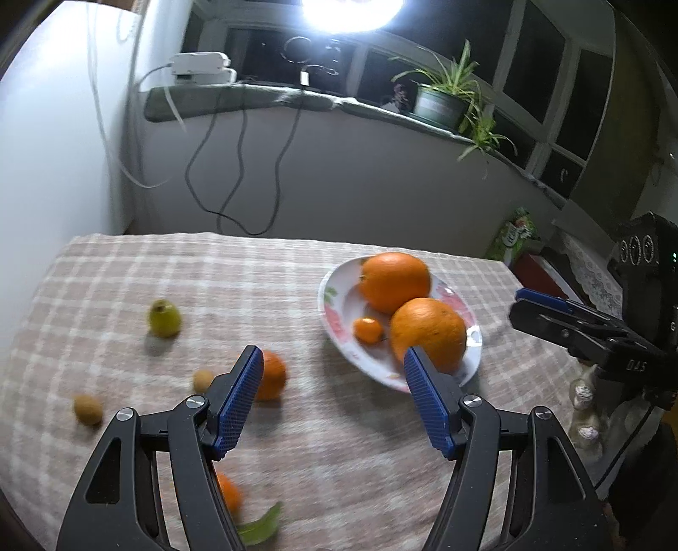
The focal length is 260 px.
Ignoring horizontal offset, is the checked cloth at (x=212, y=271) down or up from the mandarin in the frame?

up

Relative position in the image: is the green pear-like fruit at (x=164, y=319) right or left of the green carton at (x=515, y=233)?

left

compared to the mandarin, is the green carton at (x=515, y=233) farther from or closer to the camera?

farther

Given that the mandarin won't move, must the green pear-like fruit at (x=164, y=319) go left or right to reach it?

right

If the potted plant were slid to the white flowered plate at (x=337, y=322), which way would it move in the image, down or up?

down

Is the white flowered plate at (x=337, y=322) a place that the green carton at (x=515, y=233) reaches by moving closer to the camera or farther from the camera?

closer

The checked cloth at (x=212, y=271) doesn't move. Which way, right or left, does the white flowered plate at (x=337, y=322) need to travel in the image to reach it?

left

